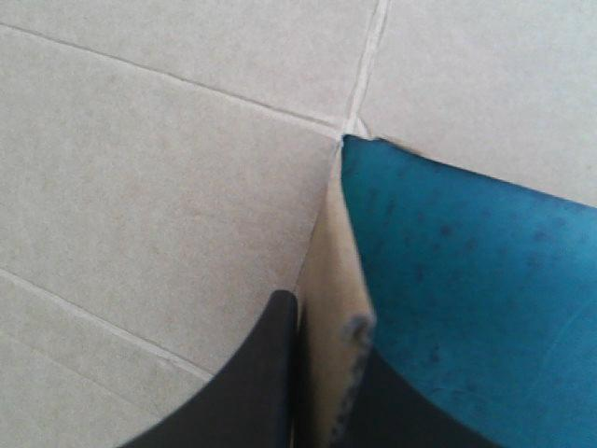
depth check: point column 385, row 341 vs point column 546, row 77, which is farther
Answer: Point column 385, row 341
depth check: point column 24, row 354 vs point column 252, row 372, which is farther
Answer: Point column 24, row 354
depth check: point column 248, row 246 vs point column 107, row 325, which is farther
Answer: Point column 107, row 325
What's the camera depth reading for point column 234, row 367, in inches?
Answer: 3.2 in
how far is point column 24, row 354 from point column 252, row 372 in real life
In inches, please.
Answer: 6.7 in
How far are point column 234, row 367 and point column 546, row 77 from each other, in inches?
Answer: 4.0 in
